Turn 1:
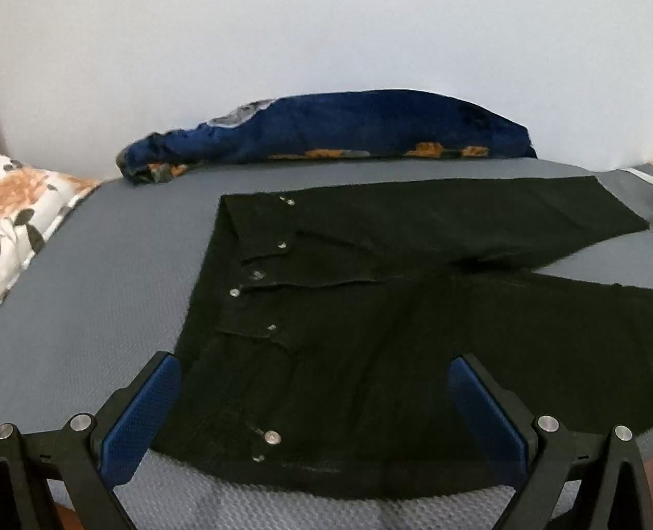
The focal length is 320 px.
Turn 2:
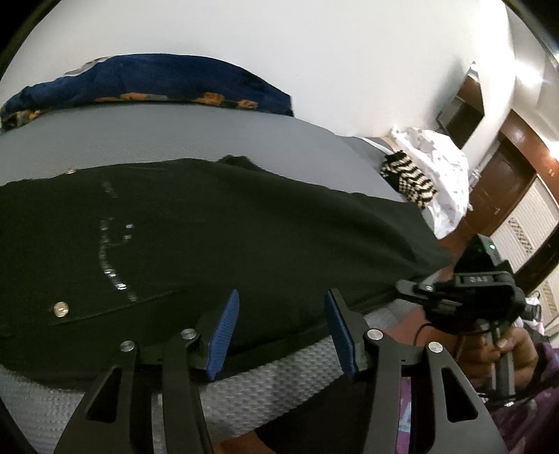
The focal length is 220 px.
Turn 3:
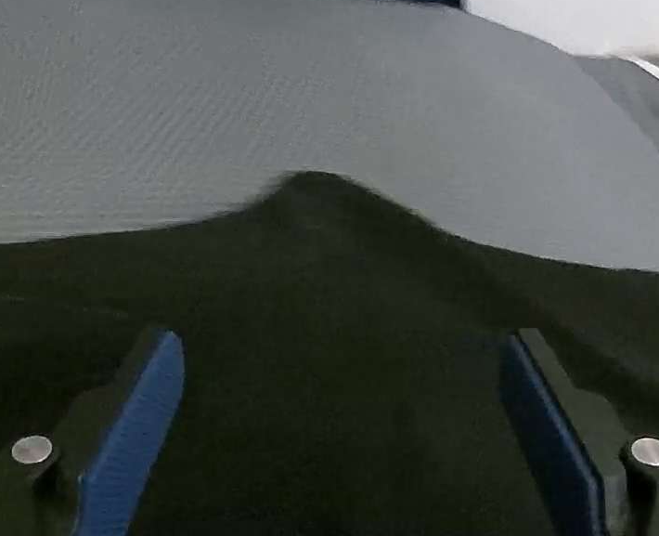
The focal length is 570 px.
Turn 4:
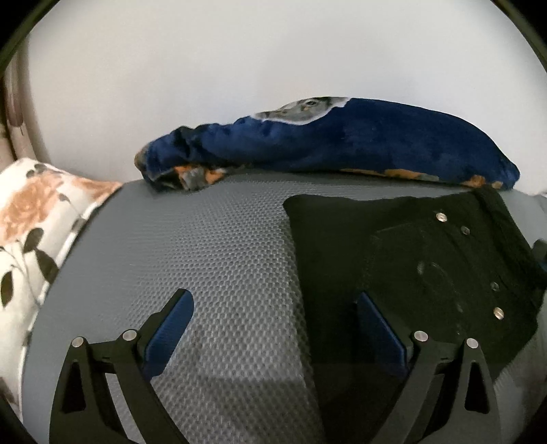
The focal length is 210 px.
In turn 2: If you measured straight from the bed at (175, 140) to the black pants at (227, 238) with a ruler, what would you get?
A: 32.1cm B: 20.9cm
B
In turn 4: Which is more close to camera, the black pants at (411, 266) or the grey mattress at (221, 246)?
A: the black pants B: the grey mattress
A
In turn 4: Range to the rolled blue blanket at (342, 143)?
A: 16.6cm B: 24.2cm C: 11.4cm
B
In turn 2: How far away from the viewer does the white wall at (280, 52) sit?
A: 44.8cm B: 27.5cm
A
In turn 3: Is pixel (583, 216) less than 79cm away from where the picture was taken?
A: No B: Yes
B
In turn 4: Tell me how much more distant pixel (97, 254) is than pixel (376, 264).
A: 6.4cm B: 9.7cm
A
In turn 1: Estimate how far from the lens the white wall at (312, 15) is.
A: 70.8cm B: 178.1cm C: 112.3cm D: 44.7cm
D
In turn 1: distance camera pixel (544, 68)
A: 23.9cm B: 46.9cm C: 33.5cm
B
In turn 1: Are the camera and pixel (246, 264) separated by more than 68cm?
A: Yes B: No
B
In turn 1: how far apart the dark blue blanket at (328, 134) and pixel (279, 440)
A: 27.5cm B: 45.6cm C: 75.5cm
B
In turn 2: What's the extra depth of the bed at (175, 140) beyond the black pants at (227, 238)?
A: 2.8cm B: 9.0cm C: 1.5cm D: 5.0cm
B
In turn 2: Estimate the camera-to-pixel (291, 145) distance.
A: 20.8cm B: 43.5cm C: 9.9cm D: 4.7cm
B
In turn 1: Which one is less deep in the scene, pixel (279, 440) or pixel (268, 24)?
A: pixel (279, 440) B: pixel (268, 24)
A
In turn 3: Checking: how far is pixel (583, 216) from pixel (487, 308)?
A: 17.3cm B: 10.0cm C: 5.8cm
A
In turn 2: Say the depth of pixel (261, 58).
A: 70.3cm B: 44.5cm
B
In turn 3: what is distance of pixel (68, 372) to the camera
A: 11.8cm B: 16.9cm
B
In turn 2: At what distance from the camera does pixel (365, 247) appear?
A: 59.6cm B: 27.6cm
B
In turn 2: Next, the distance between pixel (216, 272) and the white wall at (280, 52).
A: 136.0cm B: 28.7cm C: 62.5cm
C
